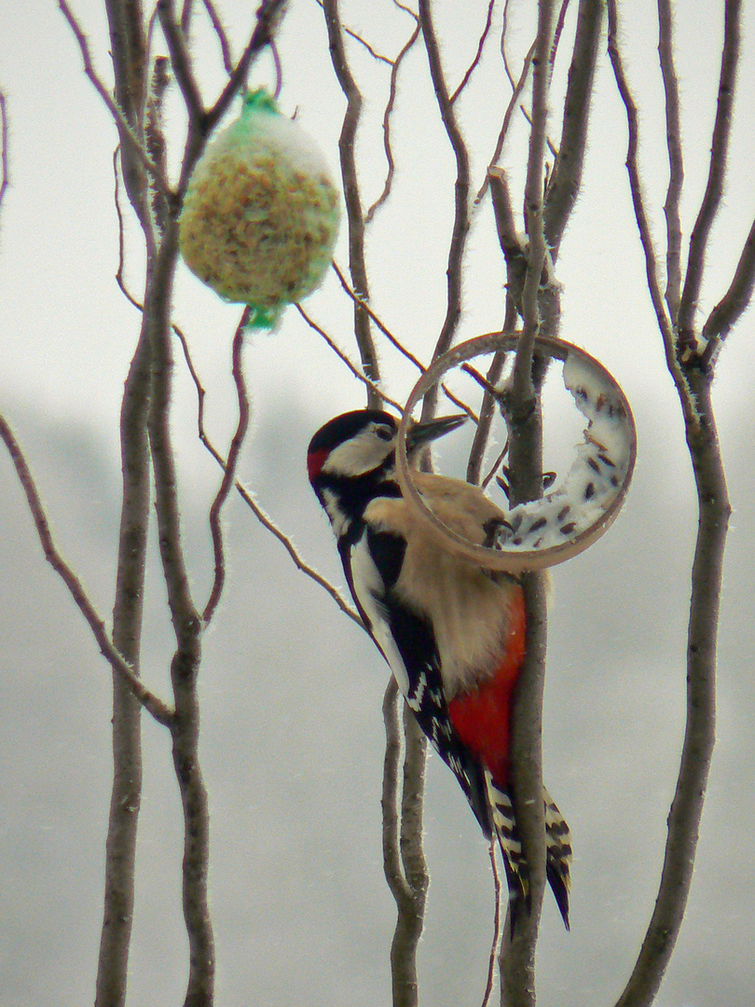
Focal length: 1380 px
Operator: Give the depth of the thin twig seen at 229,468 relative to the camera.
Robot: 550 millimetres
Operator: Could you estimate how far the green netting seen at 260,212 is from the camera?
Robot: 512 millimetres
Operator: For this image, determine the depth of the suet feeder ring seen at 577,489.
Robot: 544 millimetres
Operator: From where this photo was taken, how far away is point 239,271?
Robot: 513 millimetres
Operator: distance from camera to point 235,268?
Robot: 513 millimetres
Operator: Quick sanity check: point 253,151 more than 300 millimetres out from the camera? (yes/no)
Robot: yes
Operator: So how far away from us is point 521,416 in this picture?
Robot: 526 millimetres
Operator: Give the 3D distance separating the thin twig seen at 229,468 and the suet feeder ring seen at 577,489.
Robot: 138 millimetres
